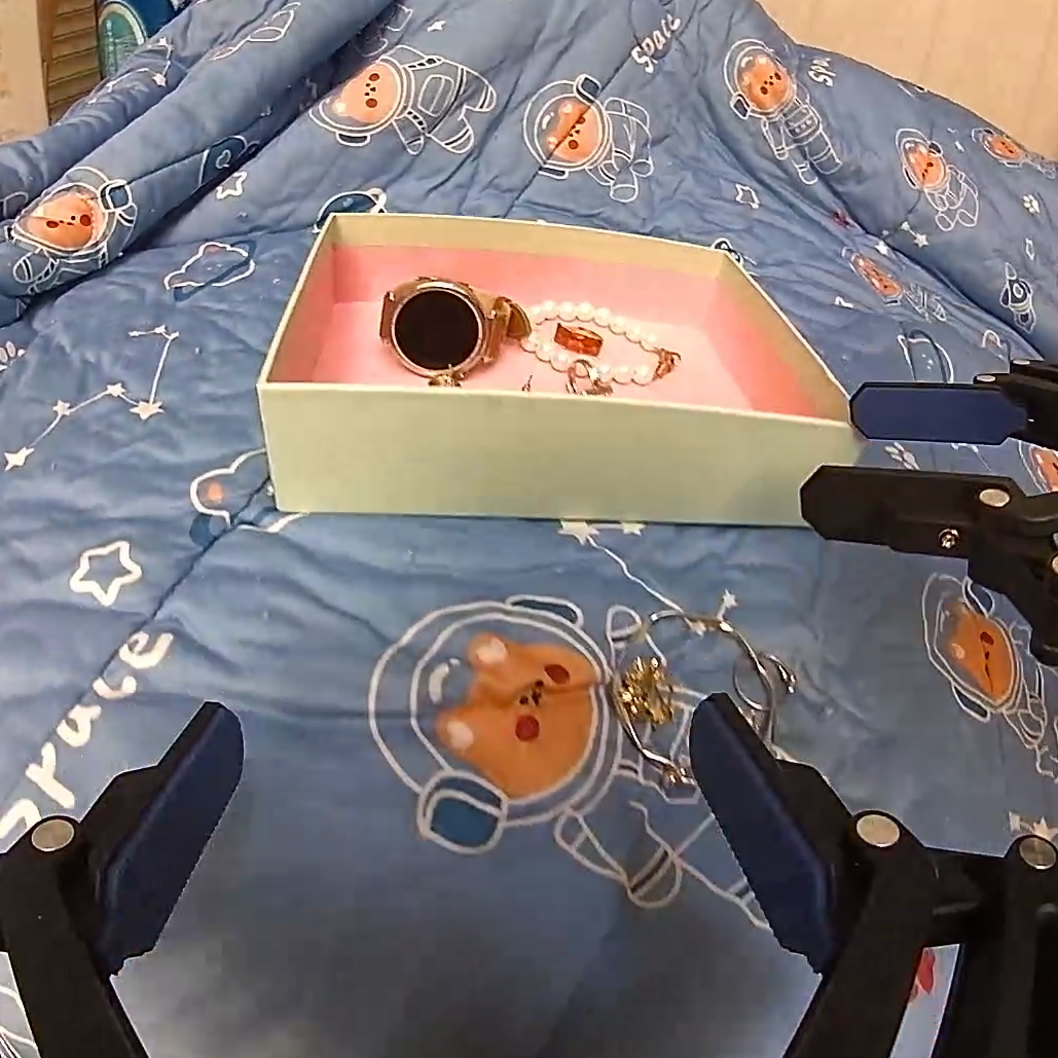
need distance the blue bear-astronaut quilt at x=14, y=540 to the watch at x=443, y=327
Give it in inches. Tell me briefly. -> ~7.0 inches
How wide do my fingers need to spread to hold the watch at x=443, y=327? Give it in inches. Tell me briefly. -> Probably around 1.8 inches.
